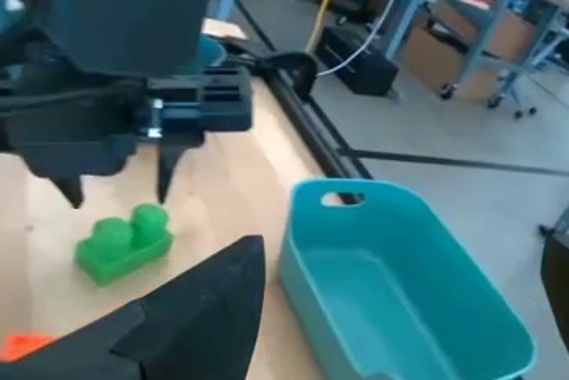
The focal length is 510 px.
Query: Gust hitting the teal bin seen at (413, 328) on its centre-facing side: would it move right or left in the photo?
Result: Right.
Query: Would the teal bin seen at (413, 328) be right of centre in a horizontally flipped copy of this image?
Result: No.
